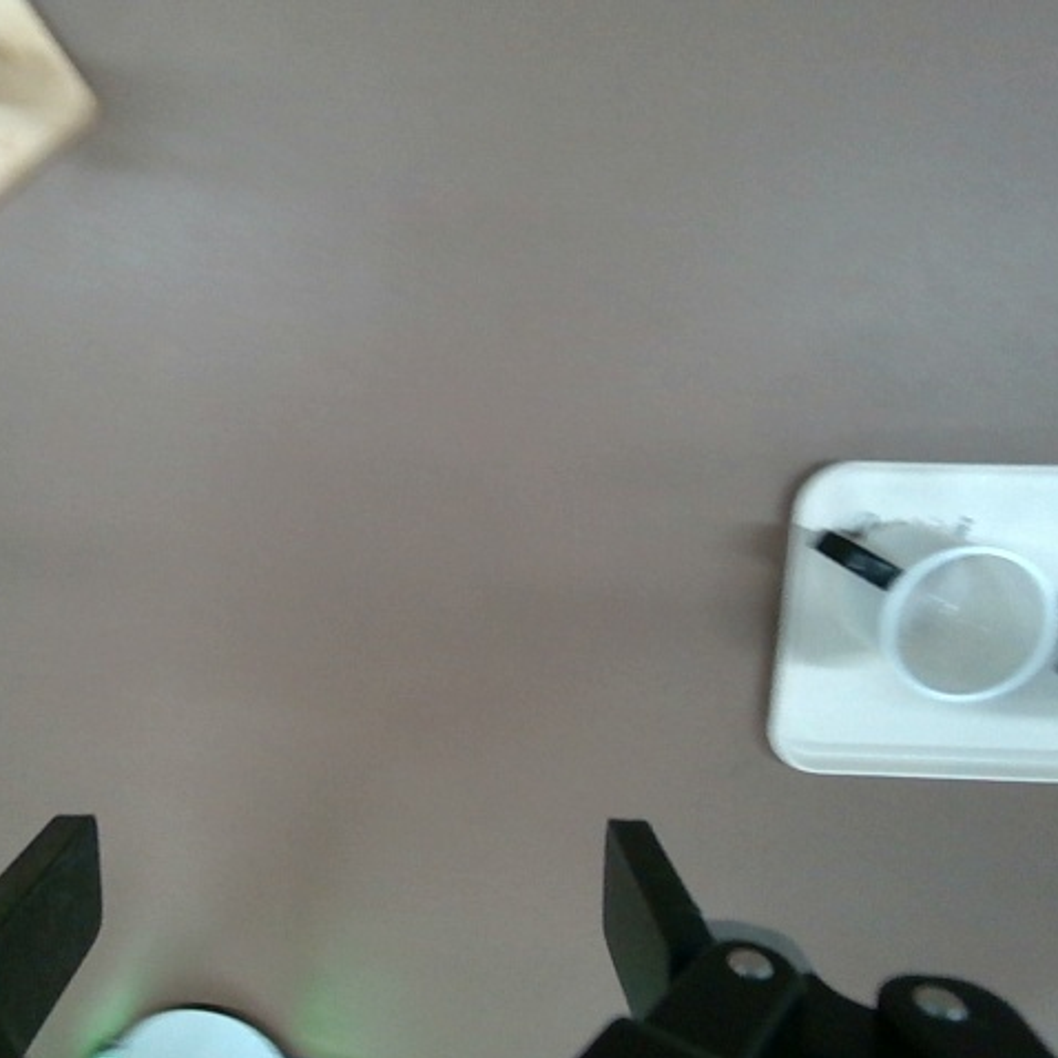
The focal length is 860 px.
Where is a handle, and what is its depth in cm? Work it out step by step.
Position in the image: (837, 547)
Edges: (820, 536), (894, 581)
Size in pixels = √((894 − 820)² + (581 − 536)²) = 87 px
Real size ≈ 4.9 cm
Distance = focal length × real size ÷ size in pixels = 860 × 4.9 ÷ 87 = 48.4 cm
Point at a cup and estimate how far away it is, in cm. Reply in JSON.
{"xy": [961, 618], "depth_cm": 57.5}
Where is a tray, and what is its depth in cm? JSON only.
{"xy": [844, 718], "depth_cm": 59.6}
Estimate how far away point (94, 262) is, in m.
0.568
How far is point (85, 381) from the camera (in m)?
0.586
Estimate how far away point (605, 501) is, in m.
0.578
